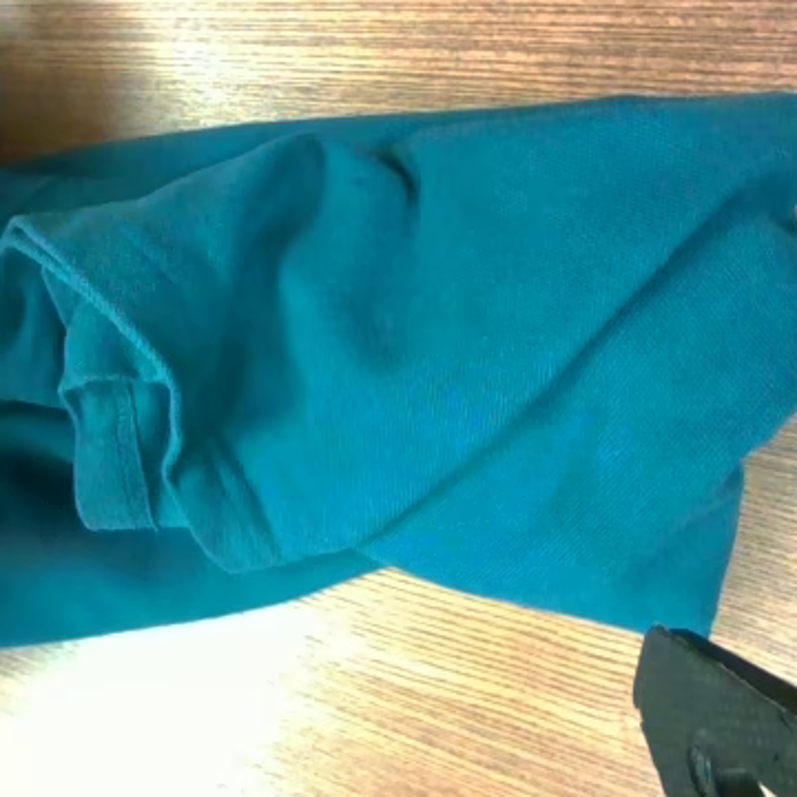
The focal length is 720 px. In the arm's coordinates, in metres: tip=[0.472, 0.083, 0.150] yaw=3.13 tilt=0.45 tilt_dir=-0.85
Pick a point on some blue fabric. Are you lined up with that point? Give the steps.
Blue fabric: at (149, 379)
Where the gripper would land: (427, 490)
Offset right in the image ≈ -0.075 m
Offset up in the image ≈ 0.028 m
Image right, in the arm's axes = (cos(yaw), sin(yaw)) = (cos(3.13), sin(3.13)) = (-1.000, 0.012)
Image up, in the arm's axes = (-sin(yaw), cos(yaw)) = (-0.012, -1.000)
Move = offset right × image right + offset up × image up = -0.075 × (-1.000, 0.012) + 0.028 × (-0.012, -1.000) = (0.075, -0.029) m
Target = tip + move = (0.472, 0.083) + (0.075, -0.029) = (0.547, 0.054) m
Length of the move = √(0.075² + (-0.029)²) = 0.080 m
Lined up (within 0.02 m)? 0.080 ≥ 0.02, so no
